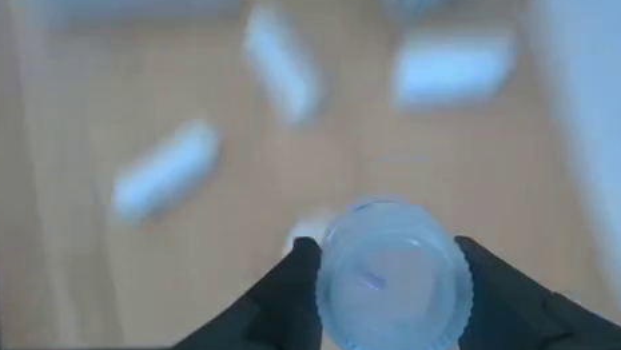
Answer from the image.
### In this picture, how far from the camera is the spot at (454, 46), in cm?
29.6

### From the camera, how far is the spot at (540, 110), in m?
0.307

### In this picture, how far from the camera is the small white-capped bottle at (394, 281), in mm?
80

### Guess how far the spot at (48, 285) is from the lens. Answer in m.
0.337

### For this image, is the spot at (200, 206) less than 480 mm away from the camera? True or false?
True.

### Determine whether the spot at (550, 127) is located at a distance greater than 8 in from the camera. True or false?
True.

